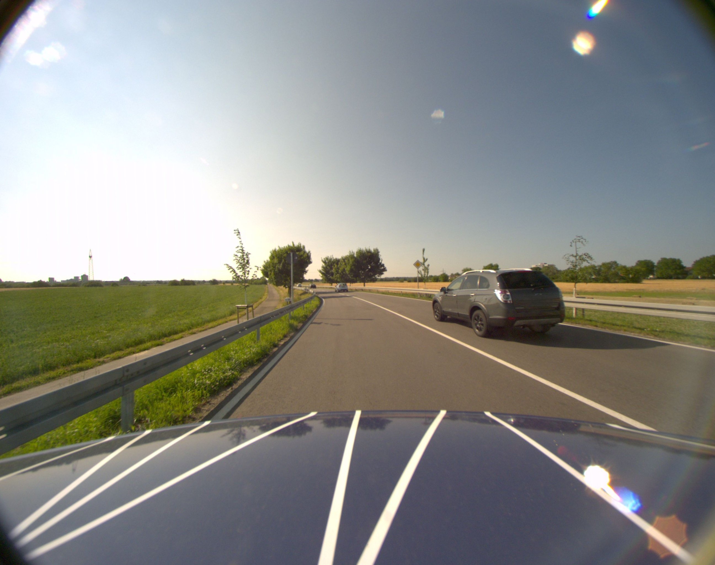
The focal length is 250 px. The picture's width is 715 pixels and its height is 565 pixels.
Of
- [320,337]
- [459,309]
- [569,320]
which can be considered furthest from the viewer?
[320,337]

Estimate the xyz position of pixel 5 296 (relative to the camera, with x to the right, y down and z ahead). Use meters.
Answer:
(-77.99, 2.46, 55.34)

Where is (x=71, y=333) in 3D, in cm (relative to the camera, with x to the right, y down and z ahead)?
(-1869, 317, 1635)

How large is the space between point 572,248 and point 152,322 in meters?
29.8

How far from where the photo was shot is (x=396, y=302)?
1840cm

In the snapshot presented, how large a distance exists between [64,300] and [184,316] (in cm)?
4058

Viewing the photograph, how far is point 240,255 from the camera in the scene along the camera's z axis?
12003 millimetres

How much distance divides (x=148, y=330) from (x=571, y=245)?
2387cm

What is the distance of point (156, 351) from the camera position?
13.4 m

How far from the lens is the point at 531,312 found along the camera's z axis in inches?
187

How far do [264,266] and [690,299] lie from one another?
2594 inches

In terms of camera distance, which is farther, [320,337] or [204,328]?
[204,328]

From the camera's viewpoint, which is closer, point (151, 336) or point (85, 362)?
point (85, 362)

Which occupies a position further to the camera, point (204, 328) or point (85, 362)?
point (204, 328)

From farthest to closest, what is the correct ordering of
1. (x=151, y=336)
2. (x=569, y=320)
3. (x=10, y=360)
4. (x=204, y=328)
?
(x=204, y=328) → (x=151, y=336) → (x=10, y=360) → (x=569, y=320)

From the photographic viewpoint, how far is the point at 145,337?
15.2 metres

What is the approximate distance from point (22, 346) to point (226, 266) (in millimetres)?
11947

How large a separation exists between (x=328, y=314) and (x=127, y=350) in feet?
35.8

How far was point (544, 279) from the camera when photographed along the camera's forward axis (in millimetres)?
4876

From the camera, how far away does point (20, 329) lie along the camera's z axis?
59.7ft

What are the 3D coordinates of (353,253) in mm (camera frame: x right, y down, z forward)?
(-1125, -6265, 49333)

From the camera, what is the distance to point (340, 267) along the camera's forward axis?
6299cm

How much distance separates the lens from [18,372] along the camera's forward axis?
9.33m
